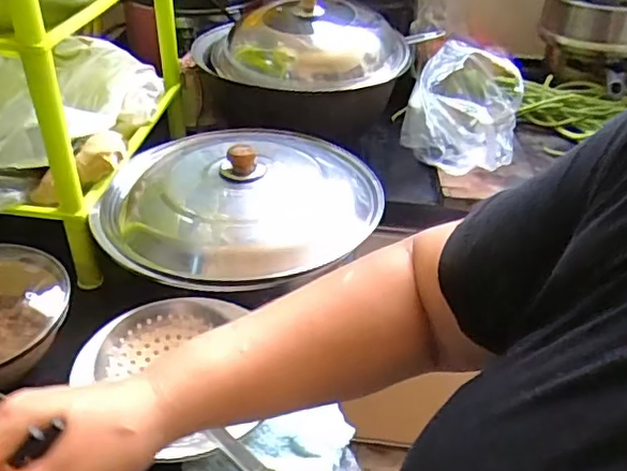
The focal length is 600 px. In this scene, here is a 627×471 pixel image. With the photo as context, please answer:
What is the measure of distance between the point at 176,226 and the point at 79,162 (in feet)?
0.50

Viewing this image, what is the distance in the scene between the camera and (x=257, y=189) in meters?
0.71

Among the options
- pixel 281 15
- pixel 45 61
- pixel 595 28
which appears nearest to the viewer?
pixel 45 61

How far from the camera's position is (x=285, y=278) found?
2.030 ft

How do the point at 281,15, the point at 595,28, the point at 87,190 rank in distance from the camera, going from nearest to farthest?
the point at 87,190 → the point at 281,15 → the point at 595,28

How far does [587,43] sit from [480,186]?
0.42 metres

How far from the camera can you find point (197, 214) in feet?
2.27

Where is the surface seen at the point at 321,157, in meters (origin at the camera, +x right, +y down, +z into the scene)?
(0.010, -0.103, 0.797)

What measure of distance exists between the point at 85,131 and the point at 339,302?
0.61 m

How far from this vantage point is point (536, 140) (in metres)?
1.10

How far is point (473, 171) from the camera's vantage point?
38.04 inches

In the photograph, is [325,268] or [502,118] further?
[502,118]

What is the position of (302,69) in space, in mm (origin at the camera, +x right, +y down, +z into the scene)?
(-17, -256, 938)

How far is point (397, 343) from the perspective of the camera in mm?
391

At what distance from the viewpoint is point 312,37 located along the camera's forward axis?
94.1 cm

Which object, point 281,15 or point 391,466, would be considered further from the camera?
point 391,466

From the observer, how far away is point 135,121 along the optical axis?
88.1 cm

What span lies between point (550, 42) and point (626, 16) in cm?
15.0

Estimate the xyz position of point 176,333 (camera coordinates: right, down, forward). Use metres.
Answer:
(-0.145, 0.103, 0.630)

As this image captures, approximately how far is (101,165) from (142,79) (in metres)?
0.23

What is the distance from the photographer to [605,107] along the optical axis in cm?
110.8

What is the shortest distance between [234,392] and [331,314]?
77 millimetres

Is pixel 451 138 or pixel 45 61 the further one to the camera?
pixel 451 138
